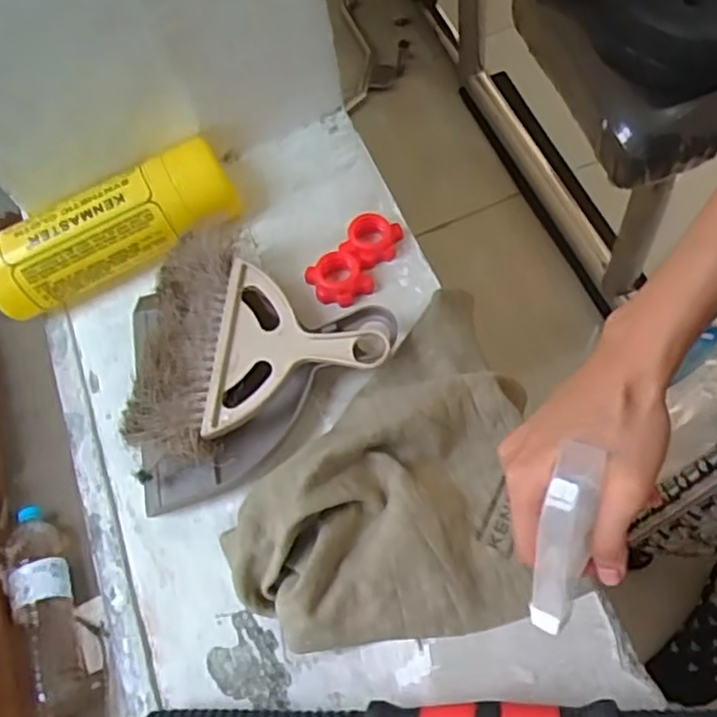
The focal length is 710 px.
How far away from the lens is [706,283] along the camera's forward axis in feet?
1.052

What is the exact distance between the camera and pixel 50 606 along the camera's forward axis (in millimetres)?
1054

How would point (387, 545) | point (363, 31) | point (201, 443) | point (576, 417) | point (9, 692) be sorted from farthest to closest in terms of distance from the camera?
point (363, 31) → point (9, 692) → point (201, 443) → point (387, 545) → point (576, 417)

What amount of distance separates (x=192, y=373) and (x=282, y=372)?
0.201 ft

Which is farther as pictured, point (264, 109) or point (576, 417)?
point (264, 109)

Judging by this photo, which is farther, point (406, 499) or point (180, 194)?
point (180, 194)

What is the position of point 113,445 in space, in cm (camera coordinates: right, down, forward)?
(-17.2, 6.1, 51.1)

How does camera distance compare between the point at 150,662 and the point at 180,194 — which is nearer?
the point at 150,662

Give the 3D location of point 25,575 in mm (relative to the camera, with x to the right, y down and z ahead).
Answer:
(-478, 311, 1057)

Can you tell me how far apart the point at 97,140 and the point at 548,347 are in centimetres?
81.1

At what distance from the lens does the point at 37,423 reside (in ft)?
3.983

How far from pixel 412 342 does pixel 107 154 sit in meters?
0.272

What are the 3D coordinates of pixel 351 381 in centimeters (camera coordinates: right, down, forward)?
(-0.4, 1.6, 49.9)

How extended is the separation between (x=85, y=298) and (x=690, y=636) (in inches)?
32.58

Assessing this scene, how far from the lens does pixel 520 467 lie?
1.118ft

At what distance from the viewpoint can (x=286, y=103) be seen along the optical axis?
0.582 meters

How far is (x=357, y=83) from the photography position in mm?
1370

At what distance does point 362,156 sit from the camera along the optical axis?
58.6 centimetres

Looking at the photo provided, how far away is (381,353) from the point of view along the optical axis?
0.485 metres

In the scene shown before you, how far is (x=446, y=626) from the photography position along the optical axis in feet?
1.411

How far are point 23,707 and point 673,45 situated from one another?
3.718ft

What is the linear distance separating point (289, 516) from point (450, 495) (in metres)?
0.112

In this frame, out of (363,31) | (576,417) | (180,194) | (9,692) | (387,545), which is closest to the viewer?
(576,417)
